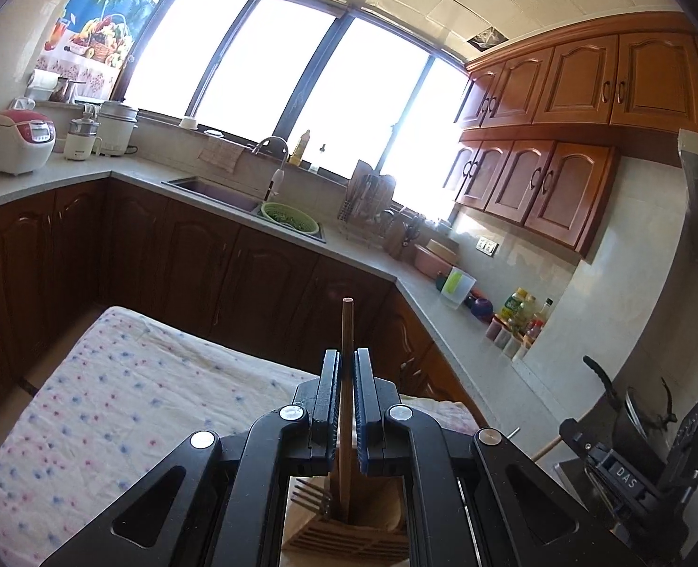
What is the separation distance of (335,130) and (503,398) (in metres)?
1.708

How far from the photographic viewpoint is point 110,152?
3.427 ft

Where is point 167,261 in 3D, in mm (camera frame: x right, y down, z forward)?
(-804, -97, 1108)

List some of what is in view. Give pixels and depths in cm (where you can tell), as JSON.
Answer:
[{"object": "cloth-covered bench", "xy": [122, 398], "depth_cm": 27.1}, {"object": "holder", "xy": [348, 535]}, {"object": "chopstick", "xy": [346, 398]}]

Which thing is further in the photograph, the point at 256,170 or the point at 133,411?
the point at 256,170

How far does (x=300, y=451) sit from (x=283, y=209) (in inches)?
55.15

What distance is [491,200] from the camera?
4.005 feet

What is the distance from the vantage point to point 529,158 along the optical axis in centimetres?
102.3

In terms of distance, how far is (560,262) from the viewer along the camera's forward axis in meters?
1.049

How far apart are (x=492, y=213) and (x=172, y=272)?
58.15 inches

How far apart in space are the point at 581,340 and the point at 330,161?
64.84 inches

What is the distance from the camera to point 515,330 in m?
0.953

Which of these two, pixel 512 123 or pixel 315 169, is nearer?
pixel 512 123

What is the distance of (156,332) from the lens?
1.328 ft

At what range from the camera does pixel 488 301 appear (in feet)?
4.259

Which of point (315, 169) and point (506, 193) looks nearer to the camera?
point (506, 193)

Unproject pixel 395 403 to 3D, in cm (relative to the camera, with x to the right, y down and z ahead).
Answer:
(1.5, 3.9, 8.9)

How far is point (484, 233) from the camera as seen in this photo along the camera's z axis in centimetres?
165.0
